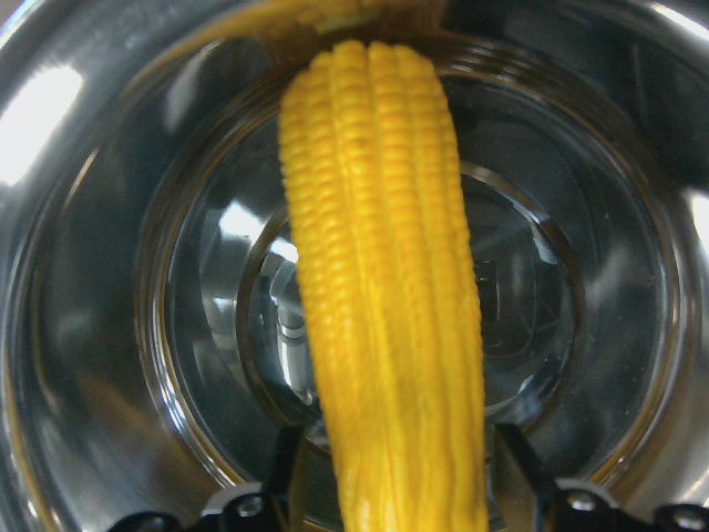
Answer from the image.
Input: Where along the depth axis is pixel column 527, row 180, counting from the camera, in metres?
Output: Its depth is about 0.192 m.
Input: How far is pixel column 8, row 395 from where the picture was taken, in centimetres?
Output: 12.5 cm or so.
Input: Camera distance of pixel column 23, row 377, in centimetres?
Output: 12.9 cm, roughly.
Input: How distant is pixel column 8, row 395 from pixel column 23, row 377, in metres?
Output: Straight line: 0.006 m.
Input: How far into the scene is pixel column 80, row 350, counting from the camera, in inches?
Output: 6.0 in from the camera.
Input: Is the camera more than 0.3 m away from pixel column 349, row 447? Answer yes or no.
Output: no
